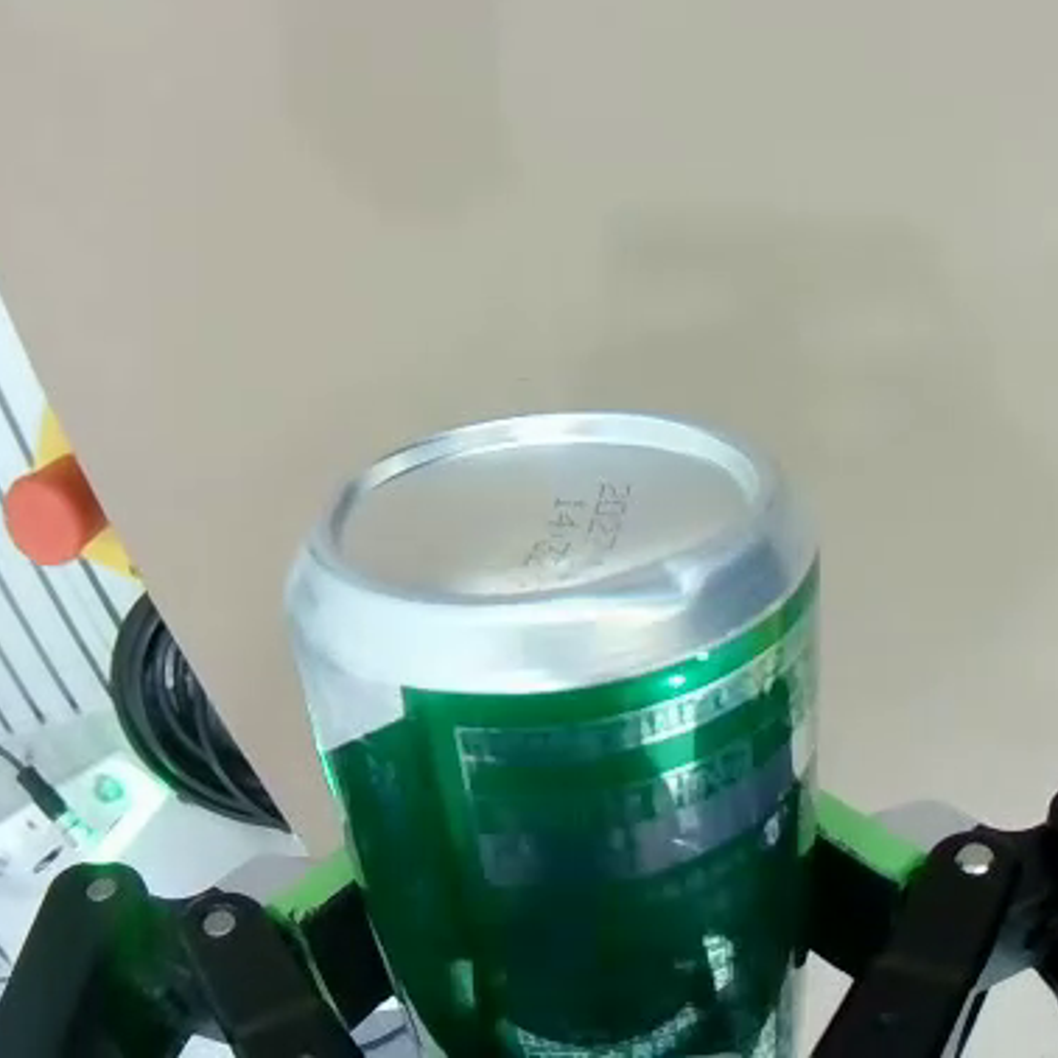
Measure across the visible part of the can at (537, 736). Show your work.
Physical size ~ 5.3 cm
Edges: (317, 736), (813, 736)
Apparent size = 813 - 317 = 496 px
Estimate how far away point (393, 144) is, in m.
0.260
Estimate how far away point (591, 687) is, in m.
0.089
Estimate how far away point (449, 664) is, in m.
0.090
